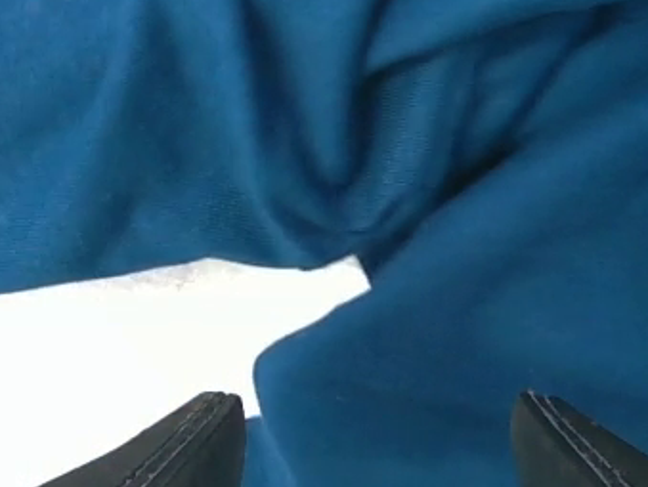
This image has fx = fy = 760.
Query: camera to the spot at pixel (60, 16) distance pls
Give it in cm. Write numbers in words.
Result: sixteen centimetres
Query: Give me the depth of the spot at pixel (369, 281). Give it in cm. Write numbers in words.
Result: eighteen centimetres
Query: Checking: how far is the spot at pixel (549, 310) from the blue folds located at (631, 193) (cm)? Write numbers in words.
Result: three centimetres
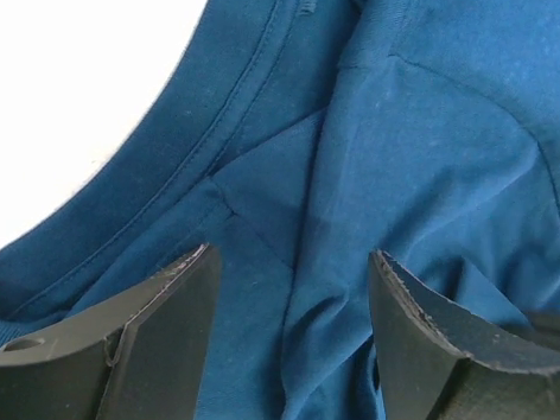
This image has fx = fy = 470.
Query: camera to the ribbed collar located at (169, 153) distance pls
Give it in cm. Write numbers in words.
Result: fourteen centimetres
Query: Give me the depth of the spot at pixel (425, 38). Give it in cm. Write numbers in words.
Result: fifteen centimetres
Query: Checking: how far is the ribbed collar located at (169, 153) from the spot at pixel (354, 269) (cm)? Write numbers in words.
Result: eight centimetres
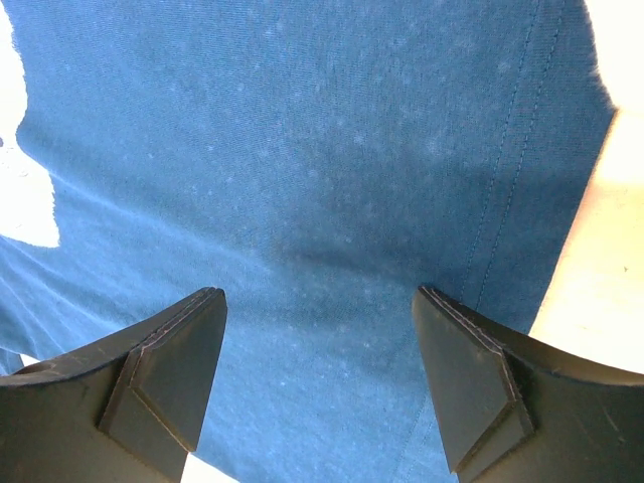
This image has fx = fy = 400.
Query: camera to the stitched hem located at (514, 201) distance pls
Give it in cm. Write numbers in words.
Result: twelve centimetres
Query: Give me the depth of the spot at pixel (375, 239). Give it in cm. Write numbers in words.
Result: fifteen centimetres
Query: Checking: how far is the spot at pixel (375, 239) from the stitched hem located at (514, 201) (cm)? Write numbers in words.
Result: five centimetres
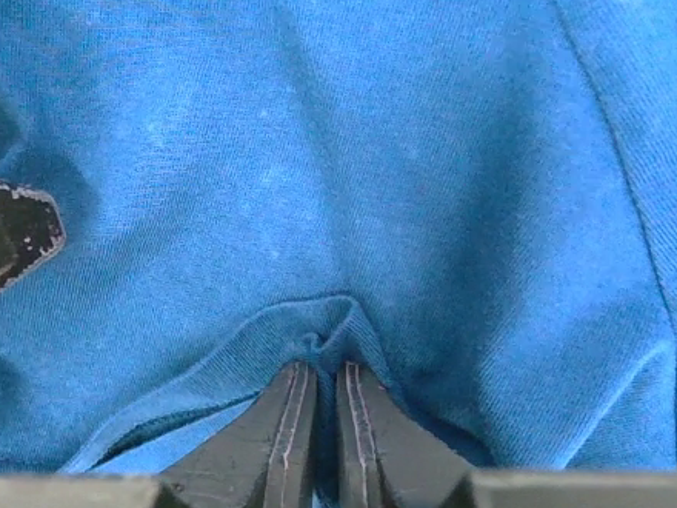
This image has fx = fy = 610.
Query: camera to the dark blue t-shirt located at (346, 110) distance pls
Give it in cm. Write numbers in words.
Result: twelve centimetres
Query: Give me the depth of the spot at pixel (345, 211). Give it in cm. Write numbers in words.
Result: thirteen centimetres
Query: Checking: how far is the spot at pixel (345, 211) from the dark blue t-shirt located at (346, 110) (cm)? Write numbers in words.
Result: two centimetres
